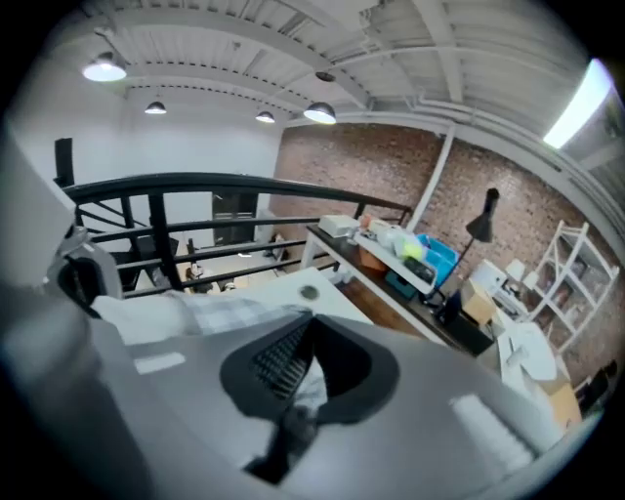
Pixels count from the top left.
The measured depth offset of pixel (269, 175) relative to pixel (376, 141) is 336 cm.
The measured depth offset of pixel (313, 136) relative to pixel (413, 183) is 168 cm.
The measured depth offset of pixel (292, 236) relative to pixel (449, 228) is 335 cm.
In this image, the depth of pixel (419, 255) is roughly 56 cm.
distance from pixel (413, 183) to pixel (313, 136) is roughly 325 cm
